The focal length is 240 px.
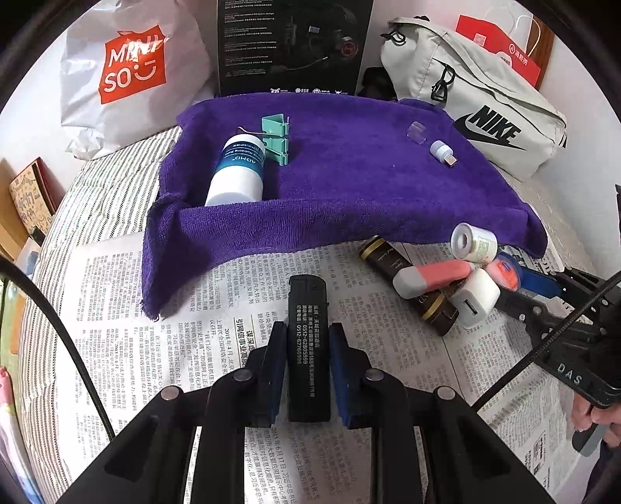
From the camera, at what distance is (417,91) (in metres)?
0.255

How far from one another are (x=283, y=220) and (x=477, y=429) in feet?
0.429

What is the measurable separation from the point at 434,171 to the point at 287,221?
0.197 metres

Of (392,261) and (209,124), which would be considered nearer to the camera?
(392,261)

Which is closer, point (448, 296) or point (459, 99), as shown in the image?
point (448, 296)

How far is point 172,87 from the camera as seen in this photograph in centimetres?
18.9

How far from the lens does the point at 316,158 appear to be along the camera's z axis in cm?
20.6

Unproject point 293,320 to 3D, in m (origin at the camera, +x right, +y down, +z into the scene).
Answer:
(-0.007, 0.026, 0.120)

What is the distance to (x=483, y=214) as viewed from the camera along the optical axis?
149mm

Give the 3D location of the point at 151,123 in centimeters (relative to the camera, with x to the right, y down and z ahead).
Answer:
(-20.1, -18.8, 21.6)

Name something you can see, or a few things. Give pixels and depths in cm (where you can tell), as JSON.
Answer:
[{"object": "white Nike bag", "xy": [485, 101]}, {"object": "black lighter", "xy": [309, 310], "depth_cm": 12.3}, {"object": "newspaper", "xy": [217, 310], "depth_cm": 13.0}, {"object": "Miniso bag", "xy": [128, 70]}, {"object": "white bottle", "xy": [239, 171], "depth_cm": 13.8}, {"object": "small white adapter", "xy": [443, 151], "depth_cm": 22.1}]

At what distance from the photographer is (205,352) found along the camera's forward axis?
11.7 centimetres

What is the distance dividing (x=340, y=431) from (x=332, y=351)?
0.046 meters

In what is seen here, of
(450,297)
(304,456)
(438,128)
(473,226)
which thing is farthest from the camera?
(438,128)

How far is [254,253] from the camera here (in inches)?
5.92

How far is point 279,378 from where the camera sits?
87 millimetres

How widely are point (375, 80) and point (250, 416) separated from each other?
0.506 m

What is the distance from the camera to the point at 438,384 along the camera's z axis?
4.51 inches
